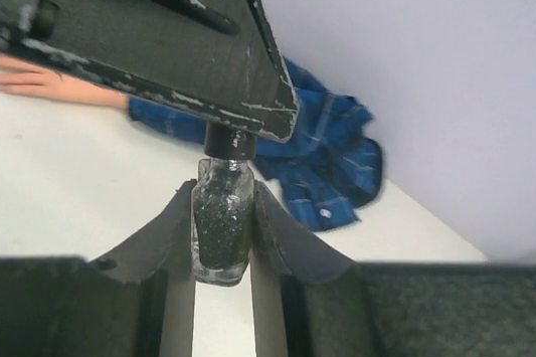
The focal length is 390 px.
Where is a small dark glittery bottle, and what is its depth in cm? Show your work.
Location: (222, 193)
Opposite edges: (217, 284), (225, 160)
Span in pixels = sqrt((225 - 217)**2 + (284 - 160)**2) = 124 px
Real span ~ 3.8 cm
Distance = focal length * real span / span in pixels = 390 * 3.8 / 124 = 12.0 cm
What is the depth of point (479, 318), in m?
0.031
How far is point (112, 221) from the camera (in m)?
0.501
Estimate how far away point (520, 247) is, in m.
0.772
